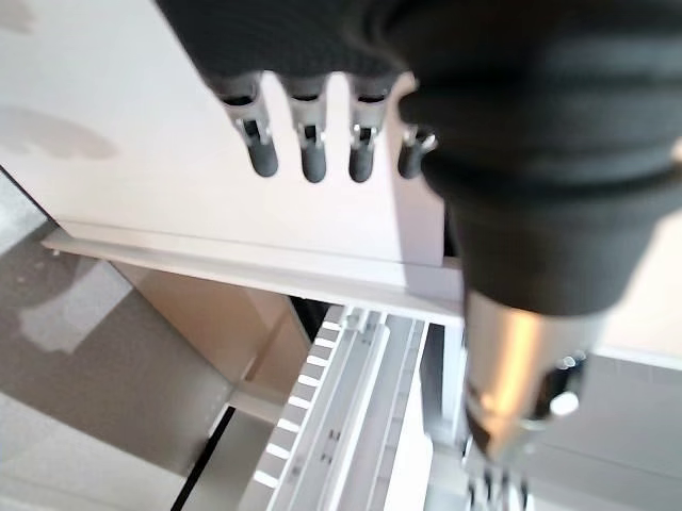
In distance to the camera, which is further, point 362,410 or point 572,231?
point 362,410

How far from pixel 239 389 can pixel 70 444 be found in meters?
0.42

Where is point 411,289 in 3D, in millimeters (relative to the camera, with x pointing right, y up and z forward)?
(70, -16, 369)

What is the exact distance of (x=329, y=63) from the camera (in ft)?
0.24

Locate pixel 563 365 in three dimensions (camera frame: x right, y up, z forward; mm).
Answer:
(55, -23, 85)

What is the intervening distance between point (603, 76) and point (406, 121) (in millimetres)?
33

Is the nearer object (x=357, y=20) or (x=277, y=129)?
(x=357, y=20)

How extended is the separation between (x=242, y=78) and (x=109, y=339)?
894mm

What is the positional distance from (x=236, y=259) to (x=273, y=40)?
1.305 feet

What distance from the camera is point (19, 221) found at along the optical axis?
2.089 ft

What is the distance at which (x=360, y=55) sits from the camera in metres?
0.07

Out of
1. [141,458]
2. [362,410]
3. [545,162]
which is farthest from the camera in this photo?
[141,458]

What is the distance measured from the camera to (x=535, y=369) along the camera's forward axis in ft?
0.28

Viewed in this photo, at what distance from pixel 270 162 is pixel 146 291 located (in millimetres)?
823

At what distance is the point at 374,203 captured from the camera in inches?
12.26

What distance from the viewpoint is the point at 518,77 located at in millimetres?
46

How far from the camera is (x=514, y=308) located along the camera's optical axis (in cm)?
7.4

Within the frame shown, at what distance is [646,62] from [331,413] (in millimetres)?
400

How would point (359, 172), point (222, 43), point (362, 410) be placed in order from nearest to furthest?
point (222, 43) < point (359, 172) < point (362, 410)

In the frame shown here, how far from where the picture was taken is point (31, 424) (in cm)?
66.4

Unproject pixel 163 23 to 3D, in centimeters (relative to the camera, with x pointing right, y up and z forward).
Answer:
(-14.8, 20.1, 26.7)

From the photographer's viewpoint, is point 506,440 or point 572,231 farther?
point 506,440

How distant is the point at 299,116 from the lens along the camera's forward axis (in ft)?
0.48
